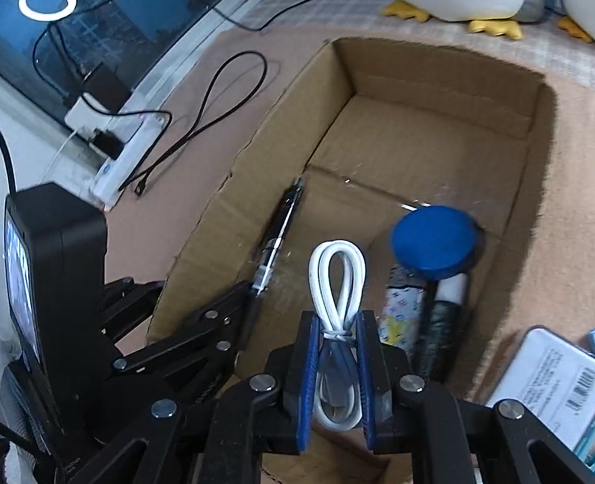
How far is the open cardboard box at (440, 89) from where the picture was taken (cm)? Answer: 20.0 cm
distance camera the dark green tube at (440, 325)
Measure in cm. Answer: 15.9 cm
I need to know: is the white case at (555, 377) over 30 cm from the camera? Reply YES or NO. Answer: NO
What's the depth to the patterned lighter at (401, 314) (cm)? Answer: 17.4 cm
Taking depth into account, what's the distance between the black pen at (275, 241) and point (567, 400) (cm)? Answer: 21.2 cm
